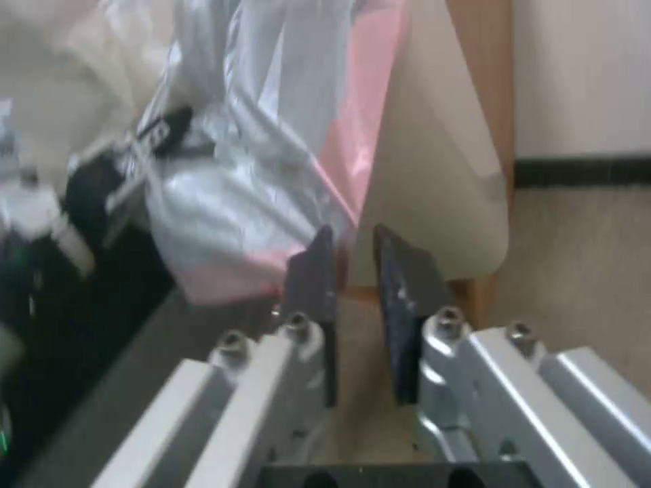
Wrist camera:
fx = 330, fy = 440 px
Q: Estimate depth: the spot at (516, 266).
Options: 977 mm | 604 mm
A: 604 mm
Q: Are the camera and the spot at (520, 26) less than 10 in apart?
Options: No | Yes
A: No
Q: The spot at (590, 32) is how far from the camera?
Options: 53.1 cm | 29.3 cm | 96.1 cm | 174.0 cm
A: 53.1 cm
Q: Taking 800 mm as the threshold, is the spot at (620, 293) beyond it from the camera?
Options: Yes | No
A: No
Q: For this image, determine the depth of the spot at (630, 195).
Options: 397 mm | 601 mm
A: 601 mm
